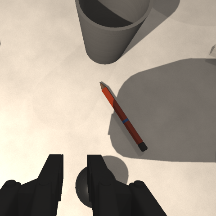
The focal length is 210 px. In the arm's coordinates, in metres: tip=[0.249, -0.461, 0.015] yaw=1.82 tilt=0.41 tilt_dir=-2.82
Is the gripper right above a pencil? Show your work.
Pencil: at (124, 118)
Where the gripper would land: (78, 165)
Error right in the picture ≈ 0.050 m
Error up in the picture ≈ 0.050 m
Picture right, in the arm's axes = (cos(yaw), sin(yaw)) = (cos(1.82), sin(1.82)) = (-0.247, 0.969)
Picture up, in the arm's axes = (-sin(yaw), cos(yaw)) = (-0.969, -0.247)
Move = error right × picture right + error up × picture up = 0.050 × (-0.247, 0.969) + 0.050 × (-0.969, -0.247) = (-0.061, 0.036) m
Target = tip + move = (0.249, -0.461) + (-0.061, 0.036) = (0.188, -0.425) m
Distance to move = √((-0.061)² + 0.036²) = 0.071 m
Lined up (within 0.02 m)? 0.071 ≥ 0.02, so no
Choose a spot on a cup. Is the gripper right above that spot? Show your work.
Cup: at (110, 15)
Where the gripper would land: (78, 165)
Error right in the picture ≈ 0.036 m
Error up in the picture ≈ 0.166 m
Picture right, in the arm's axes = (cos(yaw), sin(yaw)) = (cos(1.82), sin(1.82)) = (-0.247, 0.969)
Picture up, in the arm's axes = (-sin(yaw), cos(yaw)) = (-0.969, -0.247)
Move = error right × picture right + error up × picture up = 0.036 × (-0.247, 0.969) + 0.166 × (-0.969, -0.247) = (-0.170, -0.006) m
Target = tip + move = (0.249, -0.461) + (-0.170, -0.006) = (0.079, -0.467) m
Distance to move = √((-0.170)² + (-0.006)²) = 0.170 m
Lined up (within 0.02 m)? 0.170 ≥ 0.02, so no
